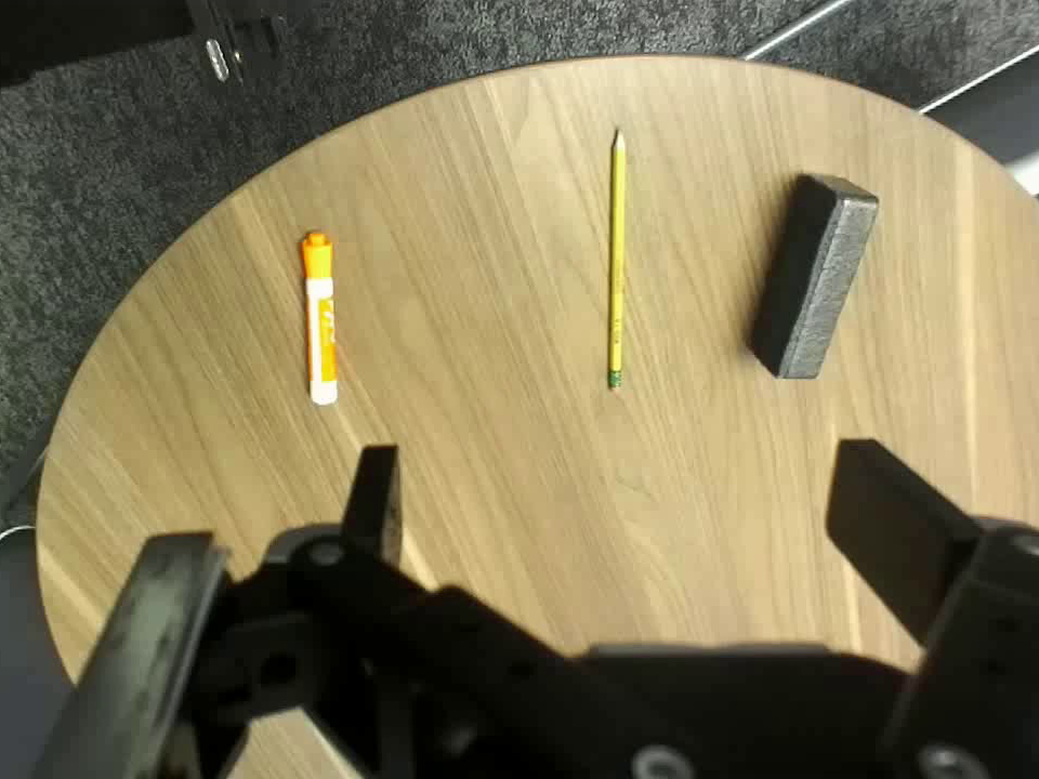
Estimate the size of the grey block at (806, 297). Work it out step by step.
Actual size: about 13.2 cm
Opposite edges: (782, 377), (842, 179)
Size in the image = sqrt((842 - 782)^2 + (377 - 179)^2) = 207 px
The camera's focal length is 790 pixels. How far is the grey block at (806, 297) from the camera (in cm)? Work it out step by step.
Depth = focal length * actual size / size in the image = 790 * 13.2 / 207 = 50.4 cm
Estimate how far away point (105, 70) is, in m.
1.10
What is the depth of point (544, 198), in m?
0.52
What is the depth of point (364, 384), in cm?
56.9
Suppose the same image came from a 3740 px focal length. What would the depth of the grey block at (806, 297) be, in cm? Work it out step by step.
Depth = focal length * actual size / size in the image = 3740 * 13.2 / 207 = 238.5 cm
